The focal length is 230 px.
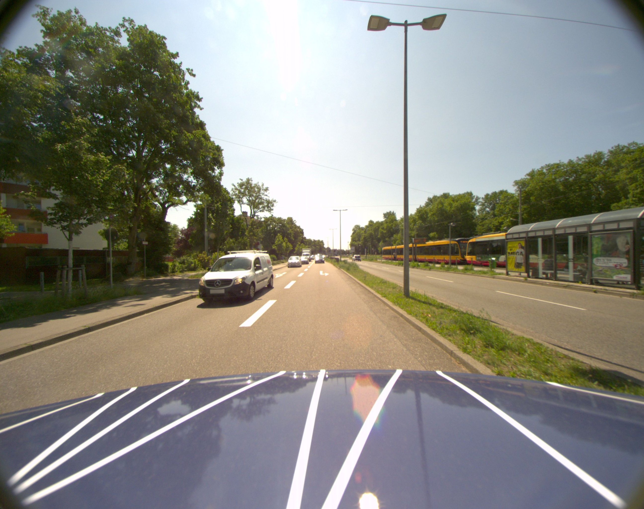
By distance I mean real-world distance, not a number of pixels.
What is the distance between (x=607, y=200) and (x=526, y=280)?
58.8m

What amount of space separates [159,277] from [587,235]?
81.0 feet

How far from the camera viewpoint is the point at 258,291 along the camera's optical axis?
9.06 m

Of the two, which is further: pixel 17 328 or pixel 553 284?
pixel 553 284

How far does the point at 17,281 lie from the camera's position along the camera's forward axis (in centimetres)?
1309

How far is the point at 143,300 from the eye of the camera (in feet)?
28.6

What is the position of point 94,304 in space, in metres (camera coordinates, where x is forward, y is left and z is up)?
(7.80, 7.88, -1.63)

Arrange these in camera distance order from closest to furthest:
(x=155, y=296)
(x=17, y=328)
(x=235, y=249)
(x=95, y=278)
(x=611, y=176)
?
(x=17, y=328), (x=155, y=296), (x=95, y=278), (x=235, y=249), (x=611, y=176)

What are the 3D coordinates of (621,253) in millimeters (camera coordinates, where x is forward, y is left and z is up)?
(8277, -10929, 125)

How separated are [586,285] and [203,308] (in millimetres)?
15337

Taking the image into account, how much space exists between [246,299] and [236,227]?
3292 centimetres

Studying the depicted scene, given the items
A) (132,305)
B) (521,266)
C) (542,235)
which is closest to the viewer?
(132,305)

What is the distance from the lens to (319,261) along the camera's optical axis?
41.8 meters

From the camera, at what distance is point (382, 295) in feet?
26.3

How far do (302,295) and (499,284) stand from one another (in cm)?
1051

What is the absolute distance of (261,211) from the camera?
4069 centimetres

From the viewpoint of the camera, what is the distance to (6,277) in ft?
42.9

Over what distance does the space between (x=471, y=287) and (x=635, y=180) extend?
39.1 meters

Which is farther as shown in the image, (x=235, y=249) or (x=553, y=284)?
(x=235, y=249)

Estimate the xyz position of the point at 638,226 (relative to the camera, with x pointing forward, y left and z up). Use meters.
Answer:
(7.89, -10.99, 1.05)

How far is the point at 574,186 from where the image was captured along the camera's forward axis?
164 ft

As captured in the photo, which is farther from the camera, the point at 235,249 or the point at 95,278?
the point at 235,249

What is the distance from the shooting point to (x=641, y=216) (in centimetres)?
795
